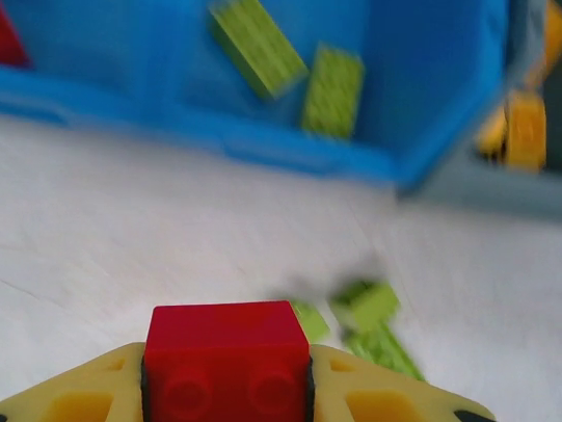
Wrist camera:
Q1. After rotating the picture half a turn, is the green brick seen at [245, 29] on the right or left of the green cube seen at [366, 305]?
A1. Right

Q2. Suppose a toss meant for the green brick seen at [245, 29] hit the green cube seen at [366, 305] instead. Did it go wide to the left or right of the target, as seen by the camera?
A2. Right

